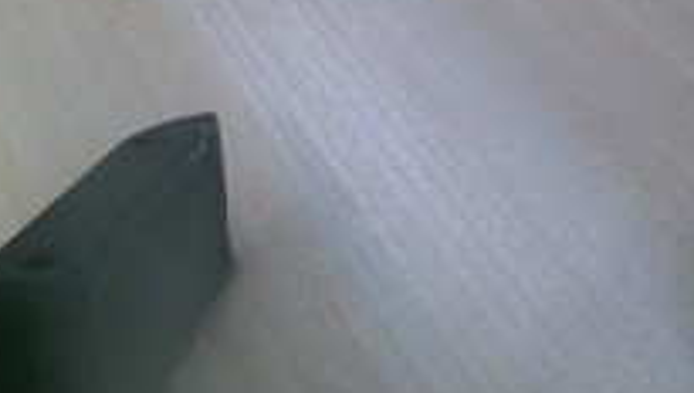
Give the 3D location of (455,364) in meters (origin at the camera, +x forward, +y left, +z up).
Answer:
(0.099, -0.015, -0.022)

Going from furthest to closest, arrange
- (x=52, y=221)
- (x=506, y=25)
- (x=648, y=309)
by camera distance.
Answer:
(x=506, y=25)
(x=648, y=309)
(x=52, y=221)

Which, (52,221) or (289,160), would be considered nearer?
(52,221)

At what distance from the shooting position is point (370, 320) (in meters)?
0.10

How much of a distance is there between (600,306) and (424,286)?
24mm

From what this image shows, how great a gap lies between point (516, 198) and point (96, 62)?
7.2 cm

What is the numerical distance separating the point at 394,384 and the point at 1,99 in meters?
0.08

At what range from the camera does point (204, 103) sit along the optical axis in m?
0.12

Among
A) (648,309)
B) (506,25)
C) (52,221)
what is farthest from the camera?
(506,25)

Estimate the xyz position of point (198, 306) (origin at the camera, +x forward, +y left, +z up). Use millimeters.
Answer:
(95, 18, -13)

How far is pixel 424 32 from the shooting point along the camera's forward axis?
120 millimetres

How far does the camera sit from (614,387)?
0.10 m

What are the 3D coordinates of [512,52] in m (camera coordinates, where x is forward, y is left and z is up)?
(0.116, -0.027, 0.023)

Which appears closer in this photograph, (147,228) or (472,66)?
(147,228)

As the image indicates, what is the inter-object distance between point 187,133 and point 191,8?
0.154 feet

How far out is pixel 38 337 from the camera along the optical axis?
6.6cm

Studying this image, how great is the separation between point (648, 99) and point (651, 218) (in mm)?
20

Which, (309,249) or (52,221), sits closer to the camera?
(52,221)

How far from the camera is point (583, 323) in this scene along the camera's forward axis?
9.8 centimetres

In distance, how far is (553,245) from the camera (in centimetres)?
10.3

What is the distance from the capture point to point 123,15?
5.07 inches

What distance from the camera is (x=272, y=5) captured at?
0.13 m

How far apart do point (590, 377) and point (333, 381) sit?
34mm
